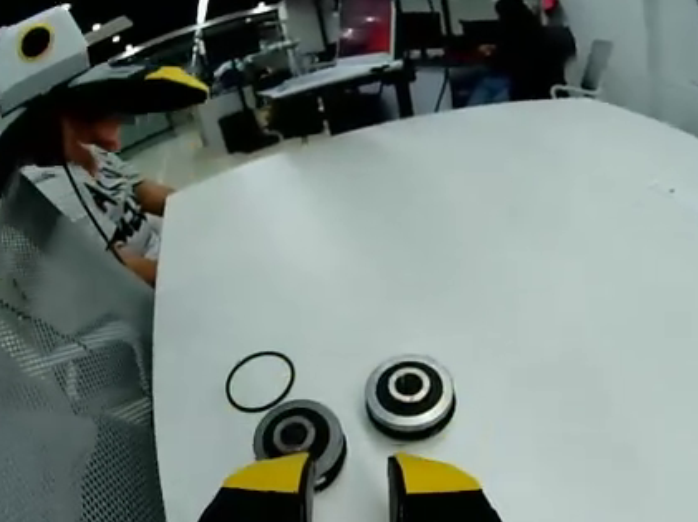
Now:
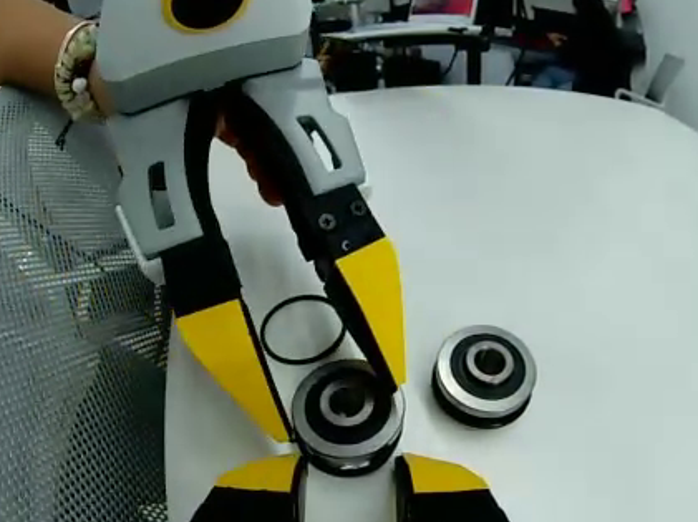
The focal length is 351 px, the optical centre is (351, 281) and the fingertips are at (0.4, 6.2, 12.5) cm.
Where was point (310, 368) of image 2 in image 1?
[265, 413]
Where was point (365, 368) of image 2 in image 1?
[307, 406]
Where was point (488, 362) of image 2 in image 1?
[407, 385]
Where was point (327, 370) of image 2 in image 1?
[278, 411]
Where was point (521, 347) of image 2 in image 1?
[438, 366]
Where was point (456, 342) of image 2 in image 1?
[382, 372]
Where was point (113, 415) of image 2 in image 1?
[113, 476]
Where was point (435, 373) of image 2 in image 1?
[367, 400]
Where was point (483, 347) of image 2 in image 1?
[402, 373]
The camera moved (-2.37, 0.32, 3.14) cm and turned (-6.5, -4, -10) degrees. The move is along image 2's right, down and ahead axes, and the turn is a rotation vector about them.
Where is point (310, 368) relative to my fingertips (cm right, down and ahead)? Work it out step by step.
In image 1: (265, 413)
Lens distortion: too large to triangulate
Estimated depth ~ 15.5 cm
Right of the camera ~ -1.8 cm
Down from the camera ~ 4.0 cm
Offset = (right, down, depth) - fingertips = (-1.8, 4.0, 15.5) - (0.4, 6.2, 12.5) = (-2.2, -2.2, 3.0) cm
Between the fingers? no
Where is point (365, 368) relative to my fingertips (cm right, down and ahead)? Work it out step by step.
In image 1: (307, 406)
Lens distortion: too large to triangulate
Estimated depth ~ 13.2 cm
Right of the camera = (x - centre x) * depth / focal length = (365 - 351) * 13.2 / 351 = 0.5 cm
Down from the camera = (y - centre y) * depth / focal length = (368 - 281) * 13.2 / 351 = 3.3 cm
Offset = (right, down, depth) - fingertips = (0.5, 3.3, 13.2) - (0.4, 6.2, 12.5) = (0.1, -2.9, 0.7) cm
Between the fingers? no
